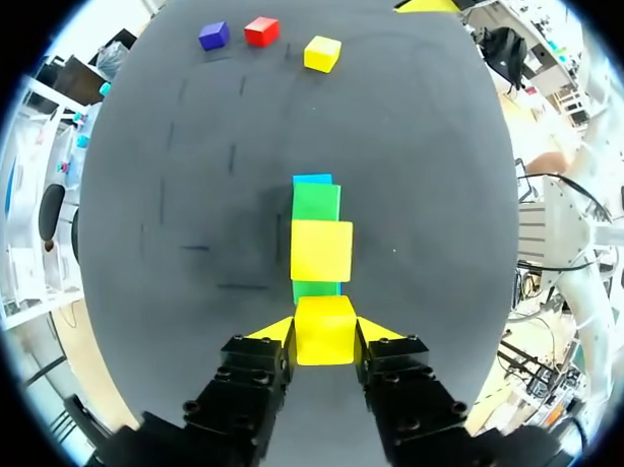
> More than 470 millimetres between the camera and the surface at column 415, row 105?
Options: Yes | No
No
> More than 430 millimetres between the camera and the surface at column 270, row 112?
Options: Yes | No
No
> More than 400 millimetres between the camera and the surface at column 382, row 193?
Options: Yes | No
No
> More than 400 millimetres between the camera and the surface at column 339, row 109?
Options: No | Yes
No
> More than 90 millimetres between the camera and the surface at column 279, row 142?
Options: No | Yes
Yes
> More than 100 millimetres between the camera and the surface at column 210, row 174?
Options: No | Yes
Yes
